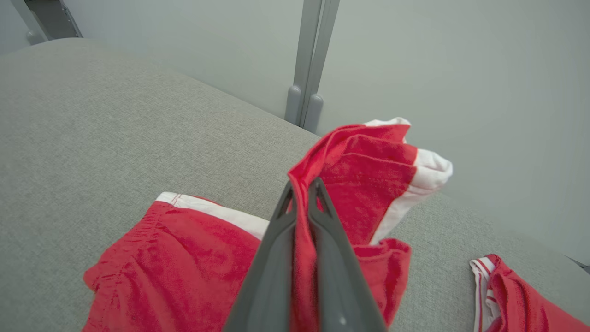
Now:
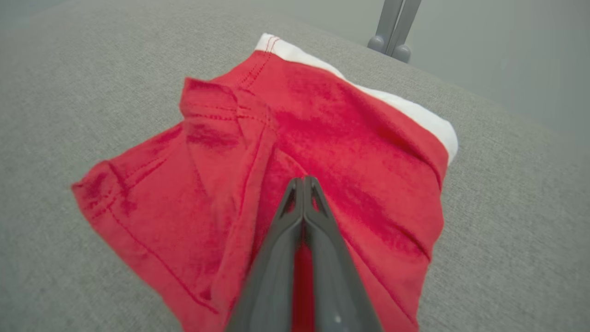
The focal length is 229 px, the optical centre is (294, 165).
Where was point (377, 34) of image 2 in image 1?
[294, 83]
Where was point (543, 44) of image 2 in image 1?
[416, 96]
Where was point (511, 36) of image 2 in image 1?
[393, 90]
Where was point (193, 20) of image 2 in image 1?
[109, 104]
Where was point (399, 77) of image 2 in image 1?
[289, 153]
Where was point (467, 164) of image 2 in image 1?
hidden
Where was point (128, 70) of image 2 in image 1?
[45, 169]
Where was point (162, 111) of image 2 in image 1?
[79, 213]
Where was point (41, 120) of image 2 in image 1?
out of view
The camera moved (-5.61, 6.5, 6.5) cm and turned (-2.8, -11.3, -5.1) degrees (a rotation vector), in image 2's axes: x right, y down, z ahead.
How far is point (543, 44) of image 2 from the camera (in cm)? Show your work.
Same point in image 1: (416, 96)
Lens distortion: too large to triangulate
Depth ≈ 37.6 cm
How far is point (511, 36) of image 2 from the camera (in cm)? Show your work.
Same point in image 1: (393, 90)
Lens distortion: too large to triangulate
Depth ≈ 39.8 cm
